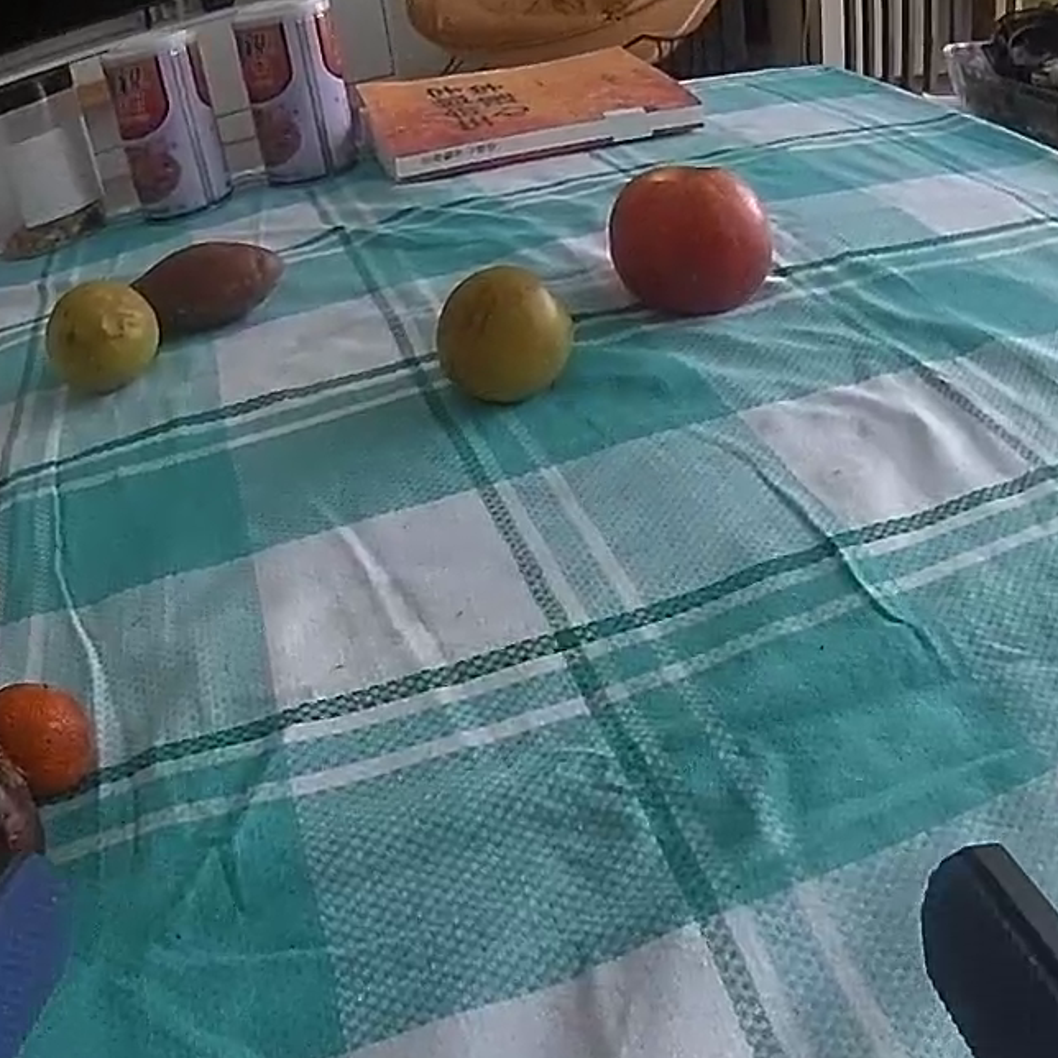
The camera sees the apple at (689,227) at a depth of 380 mm.
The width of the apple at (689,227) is 66 mm.
